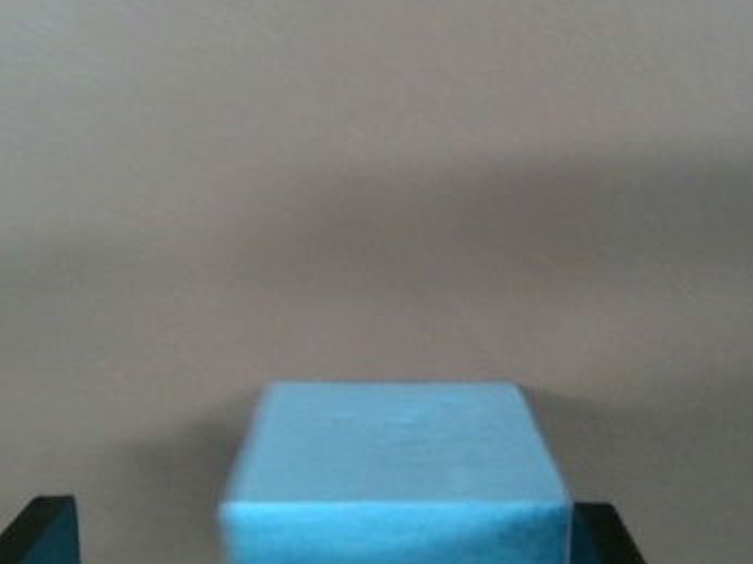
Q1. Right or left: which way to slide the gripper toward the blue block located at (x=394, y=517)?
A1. right

